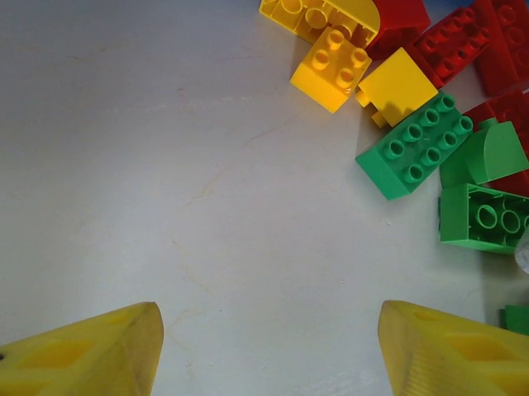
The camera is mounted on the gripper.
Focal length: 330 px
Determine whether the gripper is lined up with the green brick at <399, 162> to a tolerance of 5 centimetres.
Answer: no
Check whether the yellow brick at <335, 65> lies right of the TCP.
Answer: yes
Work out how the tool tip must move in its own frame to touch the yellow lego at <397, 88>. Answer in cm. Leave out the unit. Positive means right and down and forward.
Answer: [6.9, -4.9, 11.4]
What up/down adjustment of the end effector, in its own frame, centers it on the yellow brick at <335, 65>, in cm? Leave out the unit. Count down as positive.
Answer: -6.1
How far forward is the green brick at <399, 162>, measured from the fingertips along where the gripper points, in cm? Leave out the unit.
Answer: 9.2
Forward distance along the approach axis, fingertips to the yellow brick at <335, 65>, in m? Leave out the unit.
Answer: 0.116
